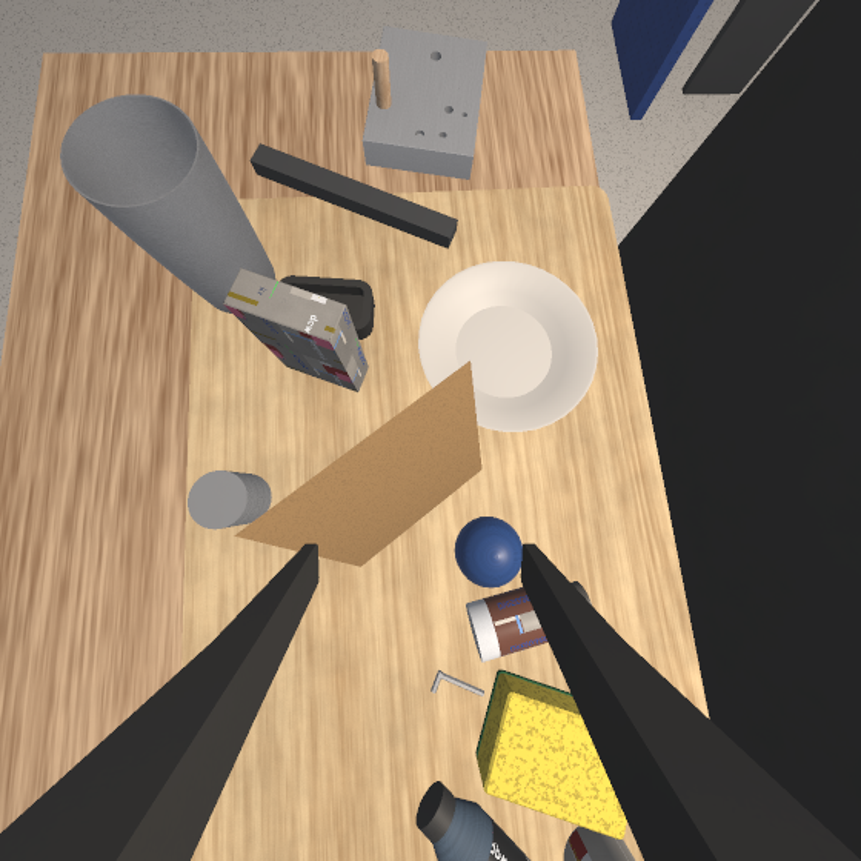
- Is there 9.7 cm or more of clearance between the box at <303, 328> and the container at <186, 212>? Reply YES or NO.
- NO
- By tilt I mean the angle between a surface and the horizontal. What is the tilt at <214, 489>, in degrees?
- roughly 0 degrees
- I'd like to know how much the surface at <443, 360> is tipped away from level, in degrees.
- roughly 29 degrees
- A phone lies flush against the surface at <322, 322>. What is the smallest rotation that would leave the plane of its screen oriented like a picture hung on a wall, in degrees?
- roughly 90 degrees
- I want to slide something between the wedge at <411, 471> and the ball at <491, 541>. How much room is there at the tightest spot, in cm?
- roughly 3.2 cm
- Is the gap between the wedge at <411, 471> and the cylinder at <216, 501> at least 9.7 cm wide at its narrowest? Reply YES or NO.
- NO
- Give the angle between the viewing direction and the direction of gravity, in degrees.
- roughly 10 degrees
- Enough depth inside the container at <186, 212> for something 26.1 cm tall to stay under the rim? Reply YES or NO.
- NO
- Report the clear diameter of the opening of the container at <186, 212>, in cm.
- roughly 8.0 cm
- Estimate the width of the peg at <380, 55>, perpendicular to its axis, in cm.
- roughly 1.6 cm
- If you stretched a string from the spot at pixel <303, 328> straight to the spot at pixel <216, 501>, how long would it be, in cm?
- roughly 15.5 cm
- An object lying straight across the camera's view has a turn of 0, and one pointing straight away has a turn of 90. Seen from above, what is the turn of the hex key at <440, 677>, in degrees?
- roughly 23 degrees
